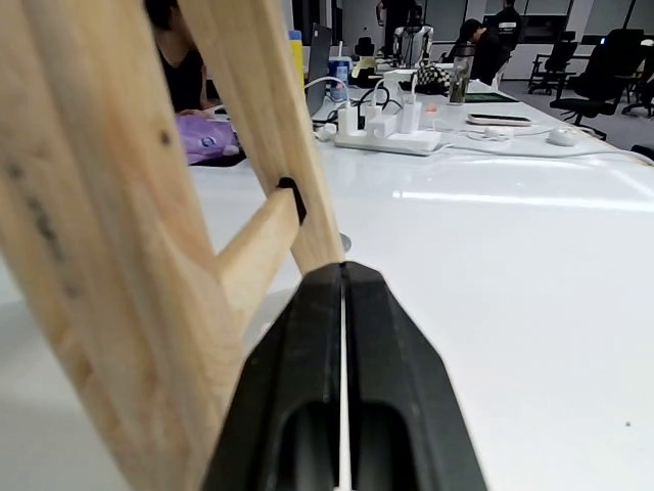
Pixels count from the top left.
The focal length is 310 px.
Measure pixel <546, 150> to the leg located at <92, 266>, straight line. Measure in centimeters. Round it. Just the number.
84
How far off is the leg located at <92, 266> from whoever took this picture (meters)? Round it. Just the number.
0.08
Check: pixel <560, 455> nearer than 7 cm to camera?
No
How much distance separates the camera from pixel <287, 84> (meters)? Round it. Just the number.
0.15
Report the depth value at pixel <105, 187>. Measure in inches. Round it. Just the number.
3
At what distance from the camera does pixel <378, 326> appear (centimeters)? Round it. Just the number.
7
